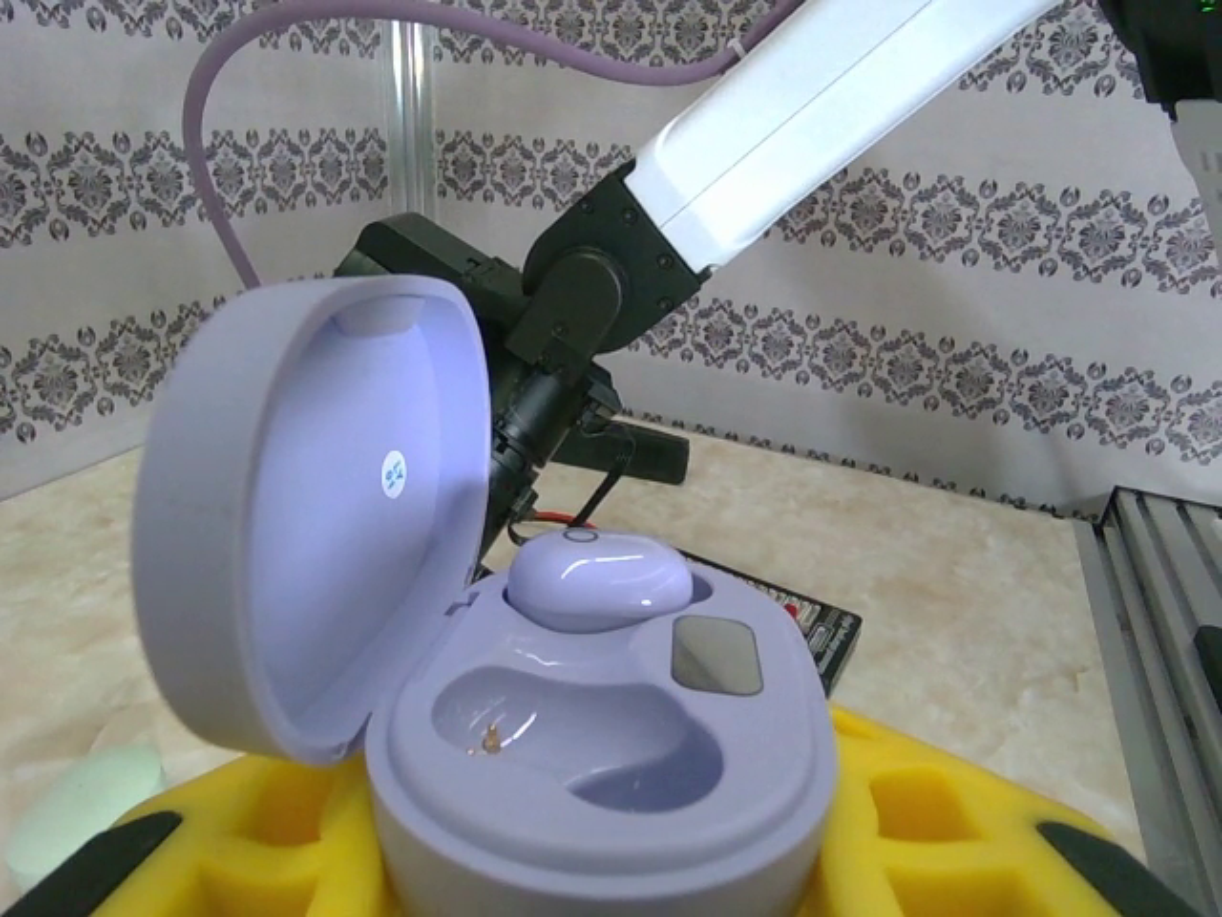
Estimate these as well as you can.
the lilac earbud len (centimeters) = 2.0
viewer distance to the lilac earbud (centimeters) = 8.1
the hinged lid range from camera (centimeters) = 7.0
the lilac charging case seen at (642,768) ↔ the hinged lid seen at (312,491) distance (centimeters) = 3.9
